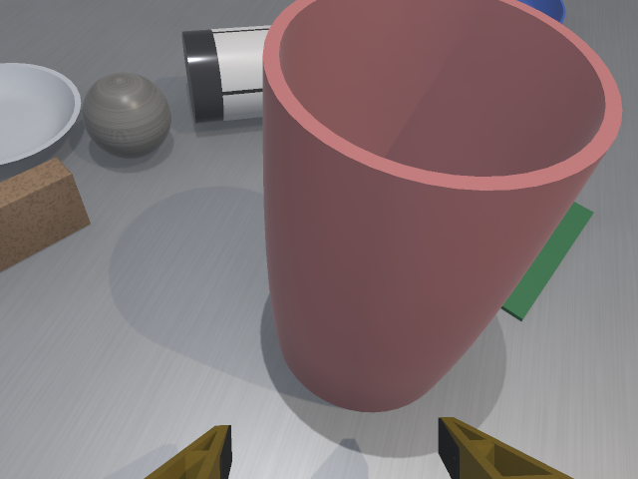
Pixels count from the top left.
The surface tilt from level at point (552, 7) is 78 degrees.
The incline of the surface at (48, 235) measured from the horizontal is 90 degrees.
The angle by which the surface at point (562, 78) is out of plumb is 0 degrees.
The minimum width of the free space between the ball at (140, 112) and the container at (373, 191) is 4 inches.
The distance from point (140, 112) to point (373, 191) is 7 inches.
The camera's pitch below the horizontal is 51 degrees.
